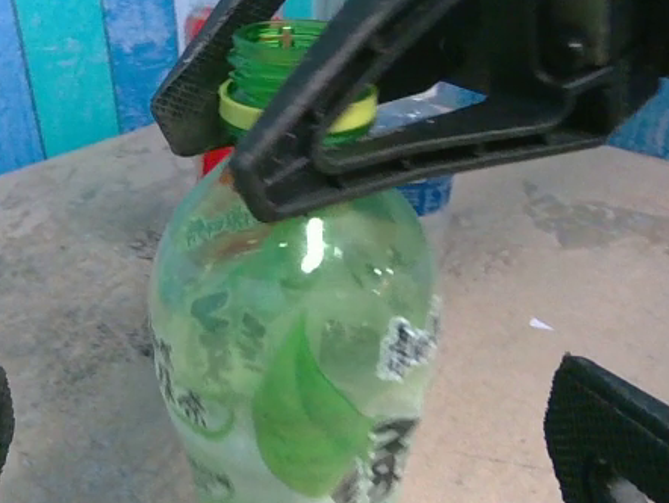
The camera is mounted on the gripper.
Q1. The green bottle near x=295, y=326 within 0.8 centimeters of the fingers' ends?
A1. No

